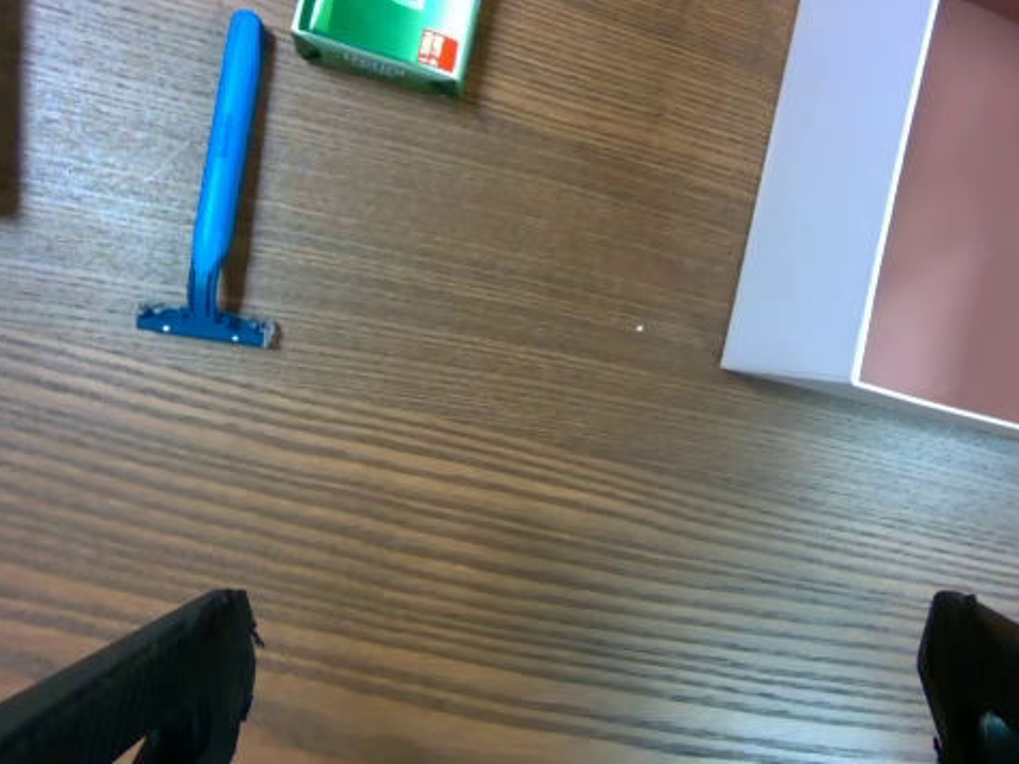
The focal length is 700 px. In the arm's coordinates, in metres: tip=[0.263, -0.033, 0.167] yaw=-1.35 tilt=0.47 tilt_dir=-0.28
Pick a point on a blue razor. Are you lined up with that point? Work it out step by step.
Blue razor: pixel (228, 187)
Spot straight below the gripper: (477, 442)
Offset right in the picture: about -0.085 m
Offset up in the picture: about 0.091 m
Picture right, in the arm's axes = (cos(yaw), sin(yaw)) = (cos(-1.35), sin(-1.35)) = (0.219, -0.976)
Picture up, in the arm's axes = (-sin(yaw), cos(yaw)) = (0.976, 0.219)
Move = offset right * picture right + offset up * picture up = -0.085 * (0.219, -0.976) + 0.091 * (0.976, 0.219) = (0.070, 0.103) m
Target = tip + move = (0.263, -0.033) + (0.070, 0.103) = (0.333, 0.070) m
Distance to move = sqrt(0.070^2 + 0.103^2) = 0.125 m
Lined up (within 0.02 m)? 0.125 >= 0.02, so no
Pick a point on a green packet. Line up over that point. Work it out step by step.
Green packet: pixel (391, 37)
Spot straight below the gripper: (477, 442)
Offset right in the picture: about -0.031 m
Offset up in the picture: about 0.140 m
Picture right, in the arm's axes = (cos(yaw), sin(yaw)) = (cos(-1.35), sin(-1.35)) = (0.219, -0.976)
Picture up, in the arm's axes = (-sin(yaw), cos(yaw)) = (0.976, 0.219)
Move = offset right * picture right + offset up * picture up = -0.031 * (0.219, -0.976) + 0.140 * (0.976, 0.219) = (0.130, 0.061) m
Target = tip + move = (0.263, -0.033) + (0.130, 0.061) = (0.393, 0.028) m
Distance to move = sqrt(0.130^2 + 0.061^2) = 0.144 m
Lined up before moving (within 0.02 m)? 0.144 >= 0.02, so no
